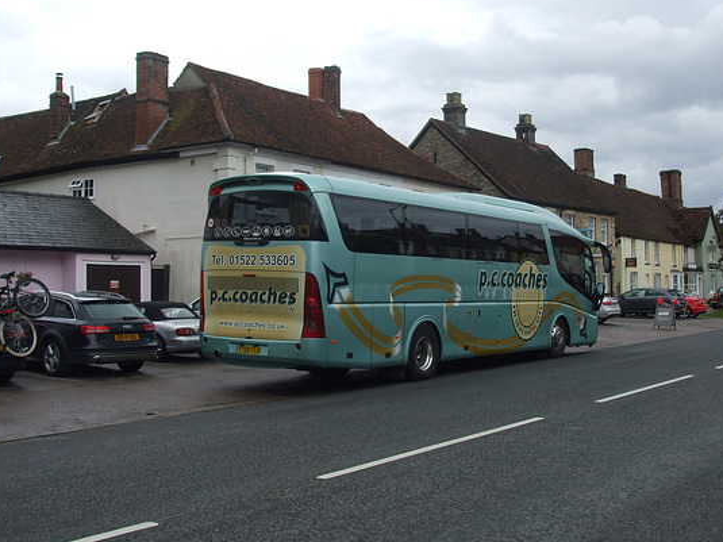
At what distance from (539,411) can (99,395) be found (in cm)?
728

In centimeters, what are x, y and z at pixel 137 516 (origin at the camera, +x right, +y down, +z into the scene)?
(-161, 177, 592)

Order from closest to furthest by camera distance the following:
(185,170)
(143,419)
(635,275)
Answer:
(143,419) < (185,170) < (635,275)

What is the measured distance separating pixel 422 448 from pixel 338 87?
31118 millimetres

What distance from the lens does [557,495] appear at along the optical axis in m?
6.33

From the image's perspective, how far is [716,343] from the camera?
75.0 feet

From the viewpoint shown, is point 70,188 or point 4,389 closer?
point 4,389

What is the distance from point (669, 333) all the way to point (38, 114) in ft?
102

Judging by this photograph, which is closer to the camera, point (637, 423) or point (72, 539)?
point (72, 539)

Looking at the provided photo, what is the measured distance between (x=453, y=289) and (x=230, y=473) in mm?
9209

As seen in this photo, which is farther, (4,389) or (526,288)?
(526,288)

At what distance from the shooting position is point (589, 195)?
54.4m

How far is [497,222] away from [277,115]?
1640 centimetres

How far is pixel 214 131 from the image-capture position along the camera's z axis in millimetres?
27938

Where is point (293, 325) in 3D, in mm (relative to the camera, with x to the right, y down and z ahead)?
(-1058, 845, 12794)

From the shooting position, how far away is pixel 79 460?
8.27 metres

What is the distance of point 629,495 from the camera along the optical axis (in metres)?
6.33

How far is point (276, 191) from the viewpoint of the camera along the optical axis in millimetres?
13143

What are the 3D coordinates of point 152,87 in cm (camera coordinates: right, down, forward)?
(-789, -693, 3062)

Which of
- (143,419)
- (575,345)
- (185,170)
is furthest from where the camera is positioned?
(185,170)

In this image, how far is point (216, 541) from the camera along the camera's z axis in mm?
5281

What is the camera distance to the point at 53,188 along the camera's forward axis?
1341 inches

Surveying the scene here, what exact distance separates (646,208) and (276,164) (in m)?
45.1
